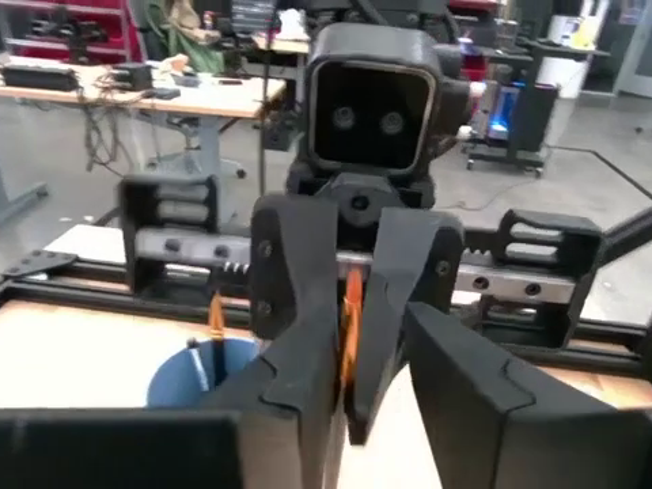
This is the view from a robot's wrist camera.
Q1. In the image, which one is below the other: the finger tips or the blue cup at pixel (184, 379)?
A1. The blue cup at pixel (184, 379).

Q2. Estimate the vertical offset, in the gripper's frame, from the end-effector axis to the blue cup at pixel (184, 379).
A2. 0.119 meters down.

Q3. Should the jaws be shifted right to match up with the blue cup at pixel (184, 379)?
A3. No.

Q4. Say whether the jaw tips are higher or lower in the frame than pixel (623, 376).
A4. Higher.

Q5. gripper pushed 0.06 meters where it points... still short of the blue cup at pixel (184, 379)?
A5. Yes.

